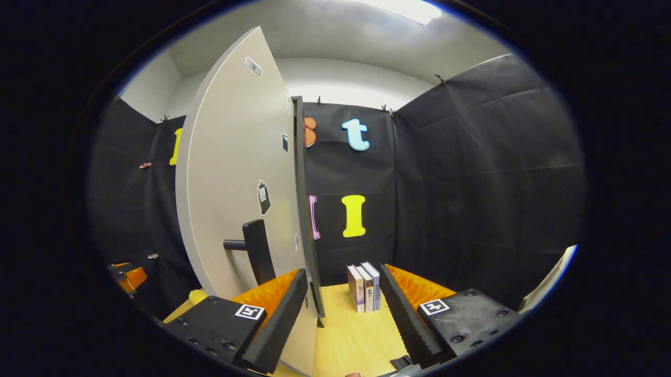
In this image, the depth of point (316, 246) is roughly 26.6 cm.
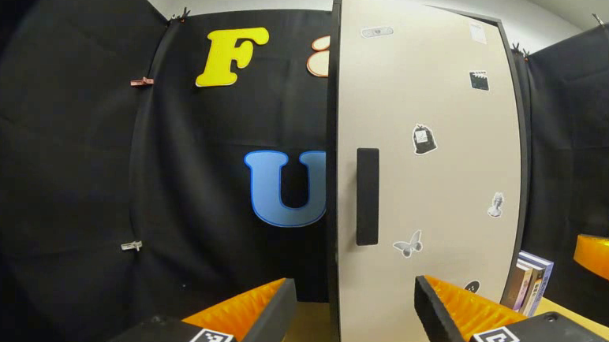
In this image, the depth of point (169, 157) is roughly 88.4 cm.
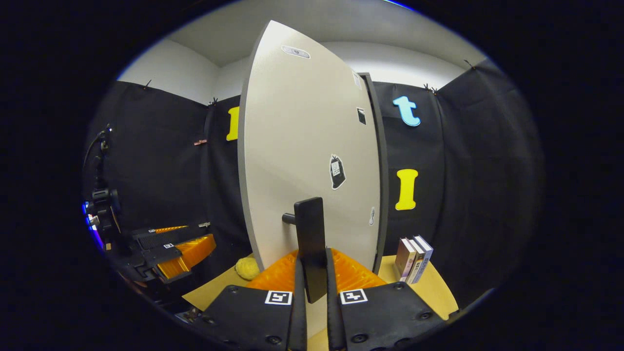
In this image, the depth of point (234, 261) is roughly 92.9 cm.
